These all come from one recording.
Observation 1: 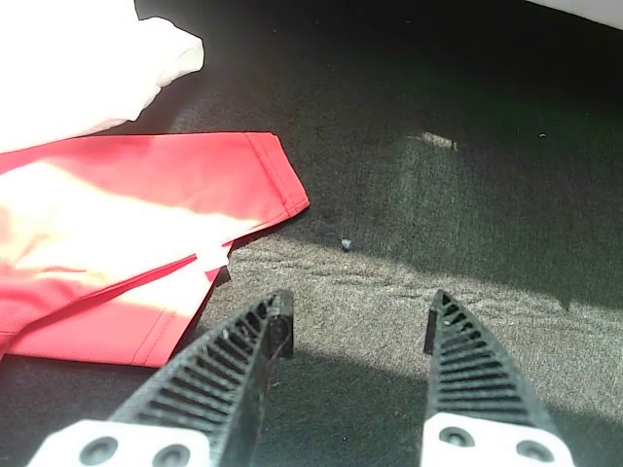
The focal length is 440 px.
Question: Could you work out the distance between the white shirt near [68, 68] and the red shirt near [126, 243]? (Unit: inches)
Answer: 5.3 inches

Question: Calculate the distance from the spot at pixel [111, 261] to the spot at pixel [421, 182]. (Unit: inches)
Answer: 8.8 inches

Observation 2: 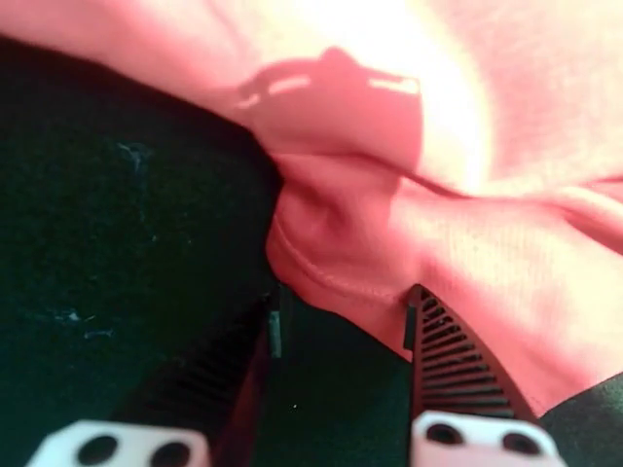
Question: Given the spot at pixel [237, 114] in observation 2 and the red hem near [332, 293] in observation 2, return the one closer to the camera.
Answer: the spot at pixel [237, 114] in observation 2

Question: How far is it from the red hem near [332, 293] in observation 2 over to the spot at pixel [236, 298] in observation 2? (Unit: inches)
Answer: 1.4 inches

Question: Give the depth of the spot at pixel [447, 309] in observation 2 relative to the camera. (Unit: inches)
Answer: 4.5 inches

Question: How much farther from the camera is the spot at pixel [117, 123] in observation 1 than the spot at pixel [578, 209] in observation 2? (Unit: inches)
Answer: 7.4 inches

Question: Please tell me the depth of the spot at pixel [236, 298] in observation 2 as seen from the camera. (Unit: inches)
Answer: 5.8 inches

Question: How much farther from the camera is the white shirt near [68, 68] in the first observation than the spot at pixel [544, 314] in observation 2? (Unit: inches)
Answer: 7.2 inches

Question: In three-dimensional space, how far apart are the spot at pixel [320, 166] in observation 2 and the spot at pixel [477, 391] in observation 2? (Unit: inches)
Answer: 2.5 inches

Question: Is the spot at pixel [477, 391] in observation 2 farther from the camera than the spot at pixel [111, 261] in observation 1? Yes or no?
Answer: no

